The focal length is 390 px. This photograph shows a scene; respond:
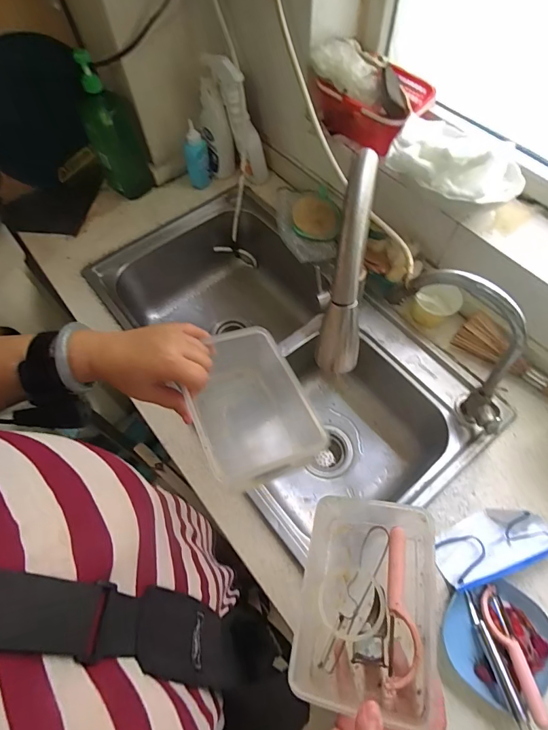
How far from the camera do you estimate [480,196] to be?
1.986ft

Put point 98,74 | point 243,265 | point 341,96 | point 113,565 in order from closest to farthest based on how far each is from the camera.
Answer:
point 113,565, point 341,96, point 98,74, point 243,265

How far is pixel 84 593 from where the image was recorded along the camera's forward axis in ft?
0.866

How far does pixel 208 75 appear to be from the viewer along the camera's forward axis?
79.5 cm

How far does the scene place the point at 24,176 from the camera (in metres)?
0.985

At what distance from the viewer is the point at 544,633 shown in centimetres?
52.2

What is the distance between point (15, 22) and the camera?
2.580ft

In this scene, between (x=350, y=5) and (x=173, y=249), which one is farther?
(x=173, y=249)

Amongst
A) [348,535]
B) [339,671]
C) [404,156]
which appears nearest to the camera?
[339,671]

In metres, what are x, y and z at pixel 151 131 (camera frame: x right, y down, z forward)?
(-0.282, -0.540, 0.907)

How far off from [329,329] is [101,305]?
0.576 metres

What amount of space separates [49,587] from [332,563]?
0.301 m

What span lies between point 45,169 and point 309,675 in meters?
1.169

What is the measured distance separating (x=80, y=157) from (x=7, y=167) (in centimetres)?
16.5

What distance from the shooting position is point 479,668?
509 mm

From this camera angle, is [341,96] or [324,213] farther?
[324,213]

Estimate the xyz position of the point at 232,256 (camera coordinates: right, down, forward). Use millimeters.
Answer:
(-109, -285, 1032)

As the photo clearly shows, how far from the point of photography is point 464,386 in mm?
702

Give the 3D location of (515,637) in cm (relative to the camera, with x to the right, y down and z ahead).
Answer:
(31.6, 35.6, 51.7)

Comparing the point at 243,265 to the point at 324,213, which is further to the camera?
the point at 243,265

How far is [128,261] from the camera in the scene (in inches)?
34.60

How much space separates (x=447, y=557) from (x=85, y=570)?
1.666ft

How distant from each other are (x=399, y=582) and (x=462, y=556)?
21.6 centimetres
